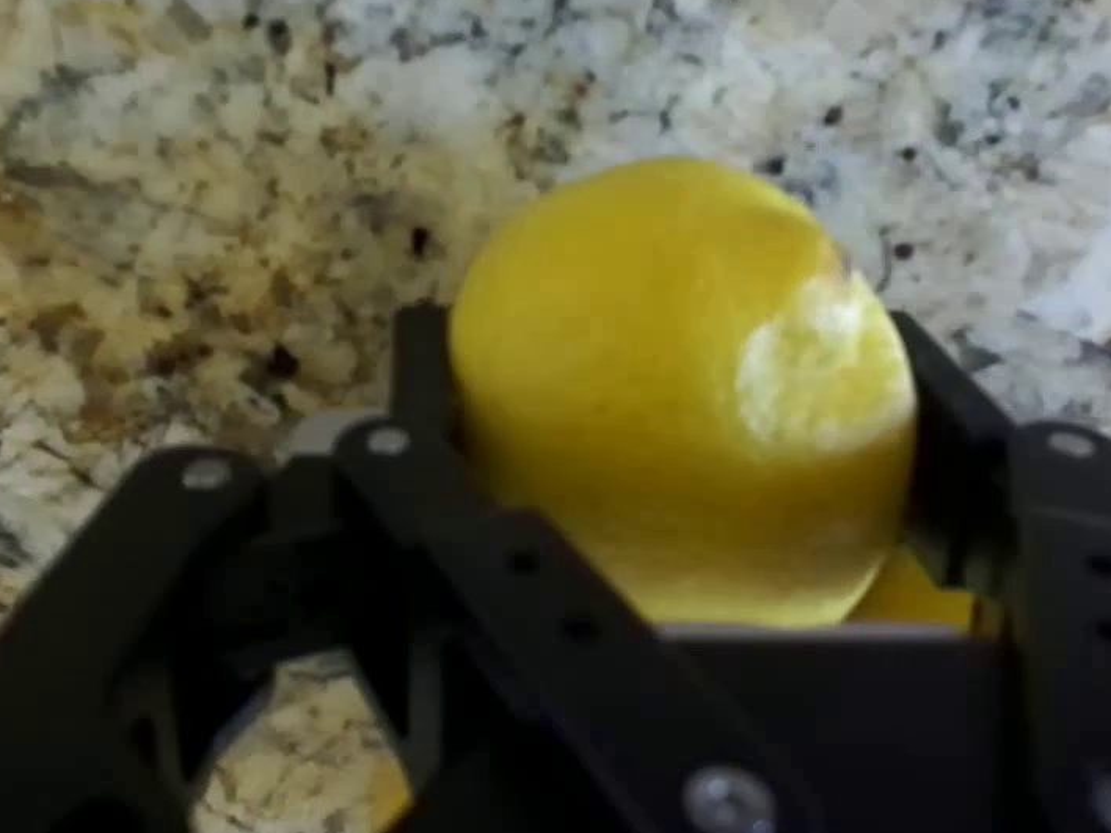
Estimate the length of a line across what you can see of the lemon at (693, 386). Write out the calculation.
True size ~ 6.2 cm
Edge pixels: (496, 230), (892, 543)
Apparent size = sqrt((892 - 496)**2 + (543 - 230)**2) = 505 px
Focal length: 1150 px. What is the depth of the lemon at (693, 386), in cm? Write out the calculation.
Depth = focal length * true size / apparent size = 1150 * 6.2 / 505 = 14.1 cm
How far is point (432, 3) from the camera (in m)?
0.166
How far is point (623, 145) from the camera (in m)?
0.172
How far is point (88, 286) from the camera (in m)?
0.184
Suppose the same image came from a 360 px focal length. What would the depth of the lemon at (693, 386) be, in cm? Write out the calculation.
Depth = focal length * true size / apparent size = 360 * 6.2 / 505 = 4.4 cm
